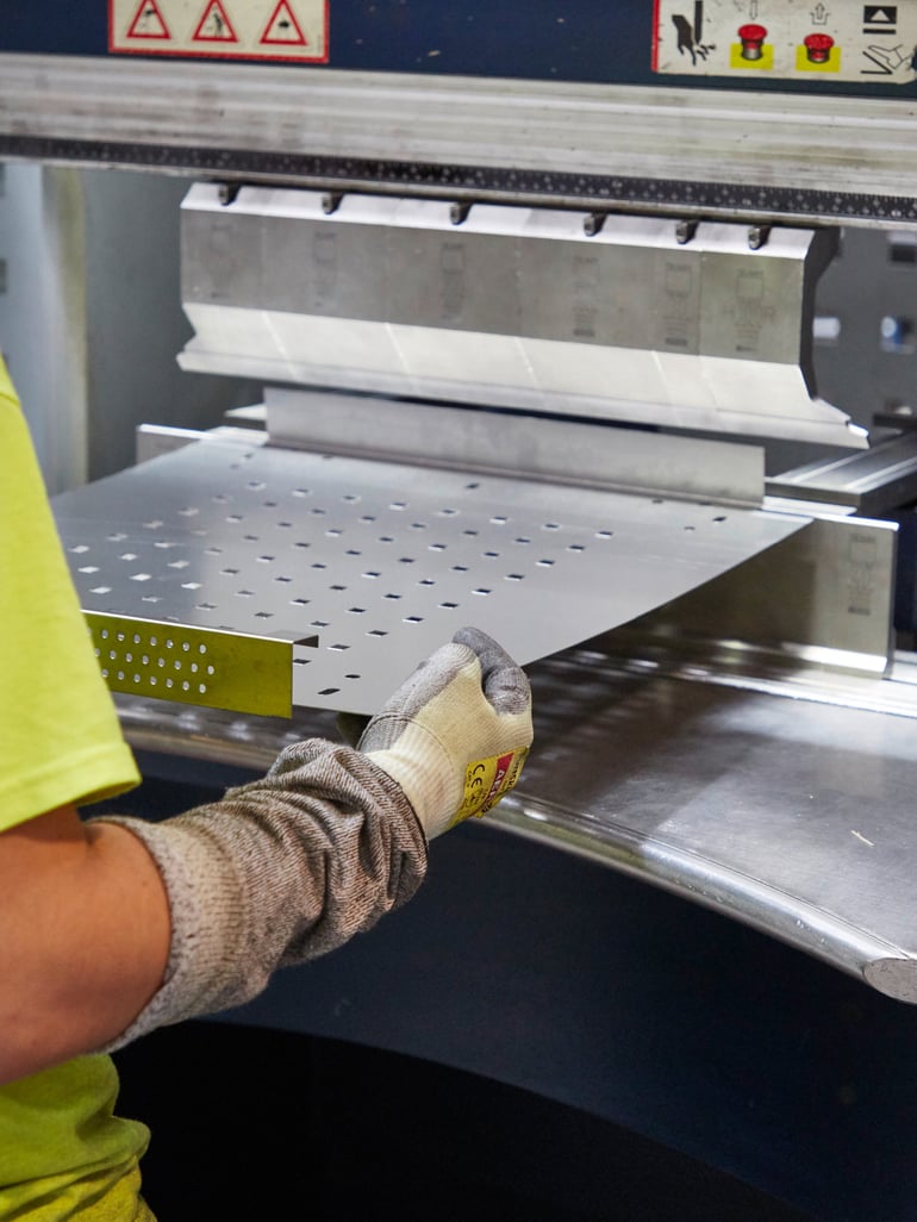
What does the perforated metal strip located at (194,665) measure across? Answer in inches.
1.8 in
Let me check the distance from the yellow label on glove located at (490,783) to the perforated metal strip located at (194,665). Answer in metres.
0.206 m
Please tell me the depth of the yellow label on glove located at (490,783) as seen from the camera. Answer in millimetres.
1534 mm
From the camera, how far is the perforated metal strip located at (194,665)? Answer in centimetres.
160.6 cm
